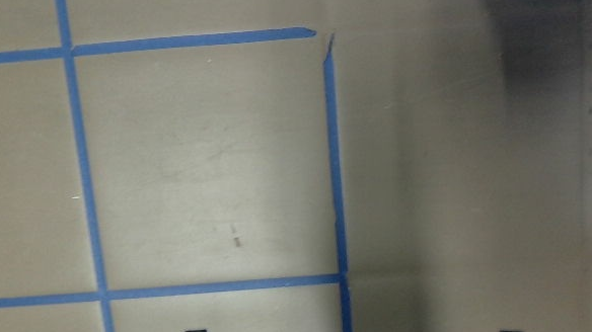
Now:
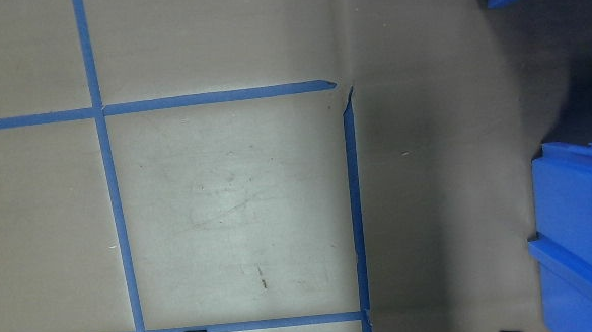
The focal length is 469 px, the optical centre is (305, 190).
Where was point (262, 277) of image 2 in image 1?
[234, 235]
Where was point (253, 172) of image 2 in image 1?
[229, 122]
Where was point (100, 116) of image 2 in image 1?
[69, 57]
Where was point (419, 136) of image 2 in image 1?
[400, 89]
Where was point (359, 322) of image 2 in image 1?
[336, 285]
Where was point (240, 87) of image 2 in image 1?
[218, 31]
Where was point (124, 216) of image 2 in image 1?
[90, 164]
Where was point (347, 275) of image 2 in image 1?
[323, 235]
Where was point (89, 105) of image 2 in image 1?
[58, 45]
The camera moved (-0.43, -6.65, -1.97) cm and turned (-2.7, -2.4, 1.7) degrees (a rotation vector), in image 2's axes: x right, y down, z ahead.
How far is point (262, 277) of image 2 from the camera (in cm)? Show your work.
Same point in image 1: (234, 235)
Lens distortion: small
Without the rotation = (234, 235) rotated by (2.7, 2.4, -1.7) degrees = (255, 214)
Parallax in y = 214 - 277 = -63 px
Pixels from centre = 214 - 190 = 24 px
Depth = (focal length * move down - pixels from centre * move ahead) / parallax = (469 * (-6.65) - 24 * (-1.97)) / (-63) = (-3118.85 - (-47.28)) / (-63) = -3071.57 / (-63) = 48.8 cm
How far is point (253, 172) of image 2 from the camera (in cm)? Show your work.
Same point in image 1: (229, 122)
Lens distortion: small
Without the rotation = (229, 122) rotated by (2.7, 2.4, -1.7) degrees = (246, 102)
Parallax in y = 102 - 172 = -70 px
Pixels from centre = 102 - 190 = -88 px
Depth = (focal length * move down - pixels from centre * move ahead) / parallax = (469 * (-6.65) - (-88) * (-1.97)) / (-70) = (-3118.85 - 173.36) / (-70) = -3292.21 / (-70) = 47.0 cm
